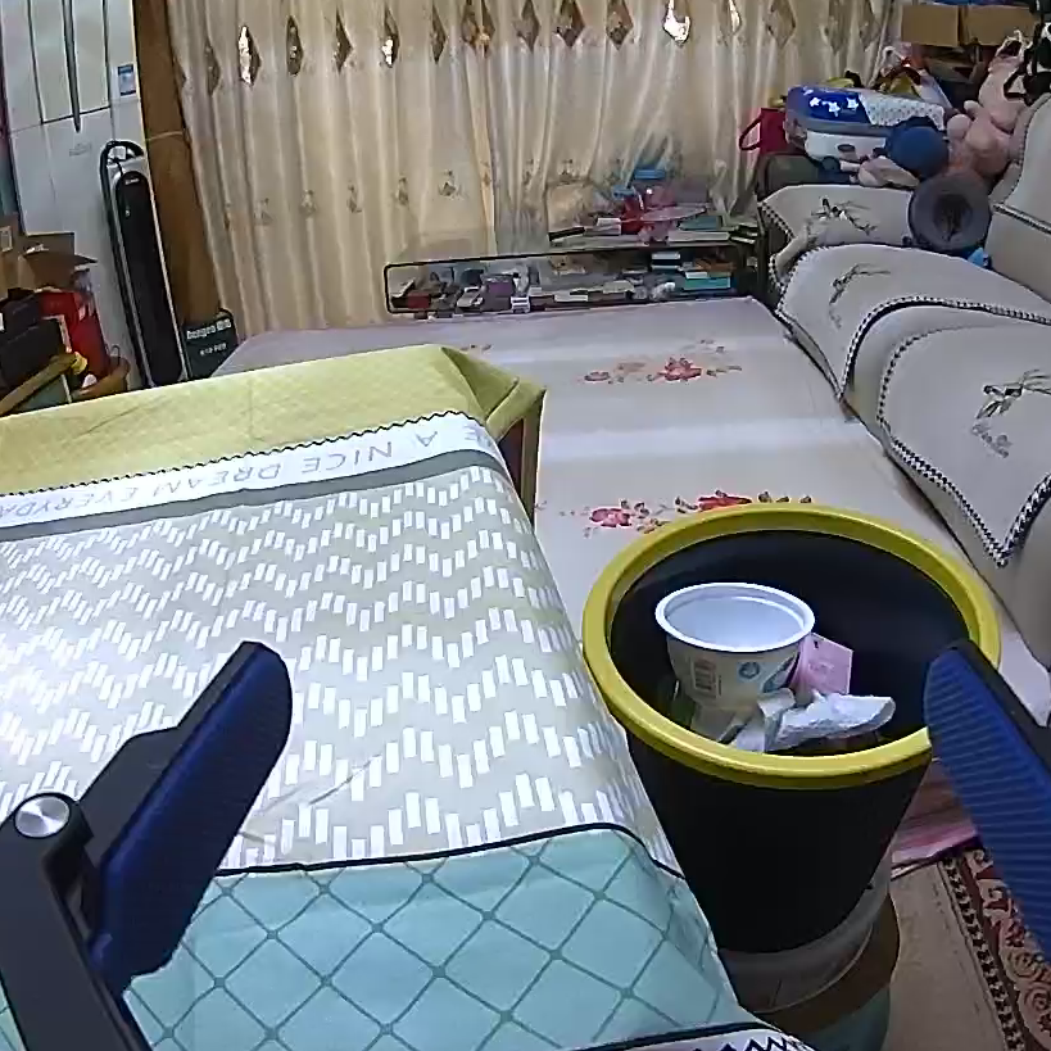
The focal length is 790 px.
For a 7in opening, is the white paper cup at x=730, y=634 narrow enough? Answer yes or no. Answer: Yes
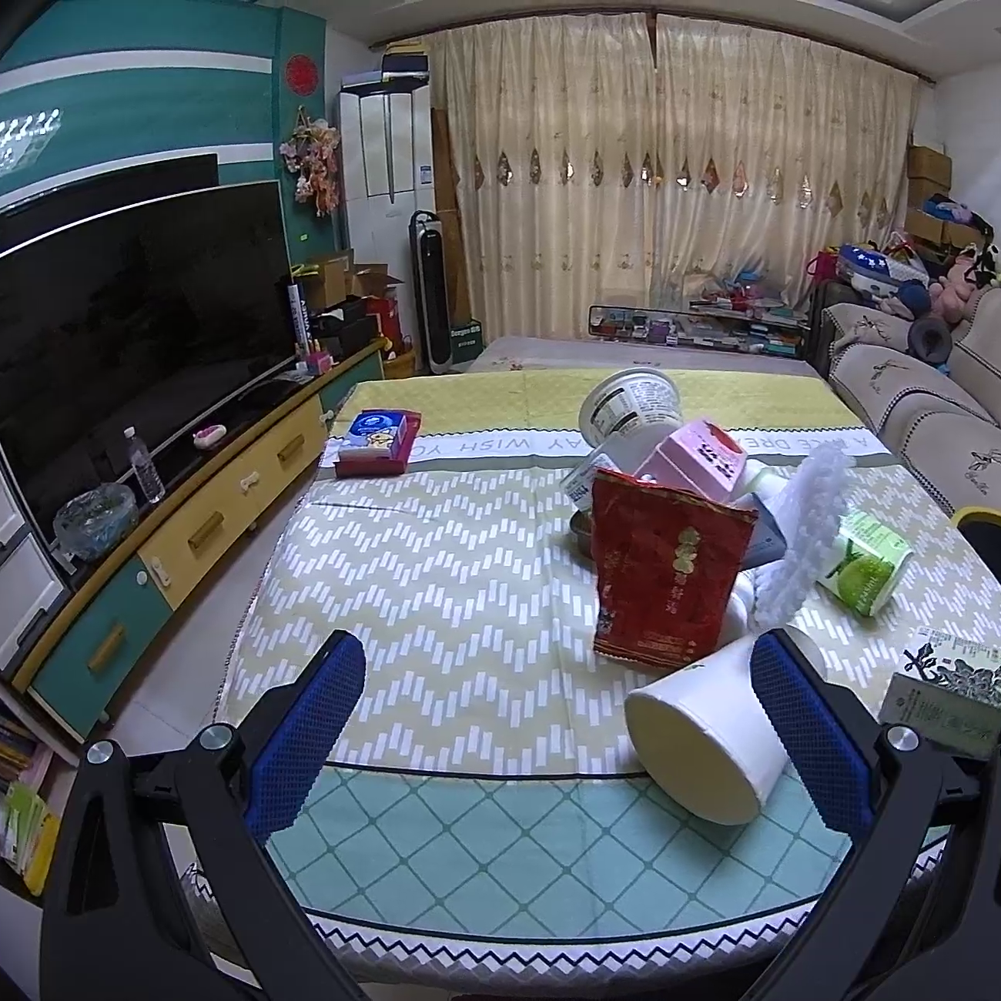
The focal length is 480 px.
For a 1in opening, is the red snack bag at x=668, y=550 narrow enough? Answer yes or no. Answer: No
